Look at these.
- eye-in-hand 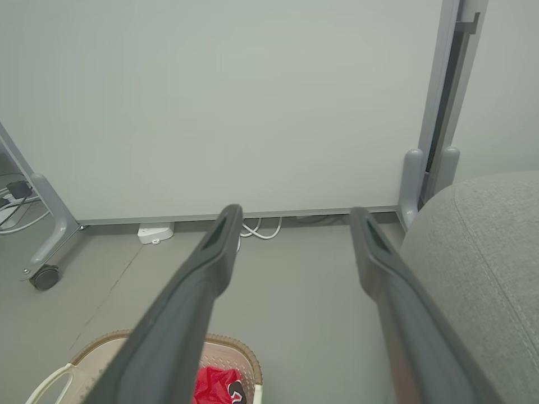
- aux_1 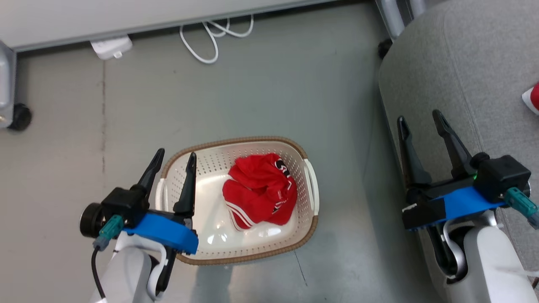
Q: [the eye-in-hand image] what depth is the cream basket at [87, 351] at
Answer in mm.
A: 428 millimeters.
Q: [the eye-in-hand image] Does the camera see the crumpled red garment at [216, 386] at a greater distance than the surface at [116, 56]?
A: No.
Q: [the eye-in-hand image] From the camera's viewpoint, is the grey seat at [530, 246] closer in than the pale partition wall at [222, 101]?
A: Yes.
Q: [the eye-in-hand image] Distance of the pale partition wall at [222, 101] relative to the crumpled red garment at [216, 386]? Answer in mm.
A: 513 millimeters.
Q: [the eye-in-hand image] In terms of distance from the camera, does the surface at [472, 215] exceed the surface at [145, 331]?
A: Yes.
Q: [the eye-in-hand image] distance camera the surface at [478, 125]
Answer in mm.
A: 534 millimeters.
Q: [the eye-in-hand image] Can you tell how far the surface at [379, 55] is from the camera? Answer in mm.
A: 484 millimeters.
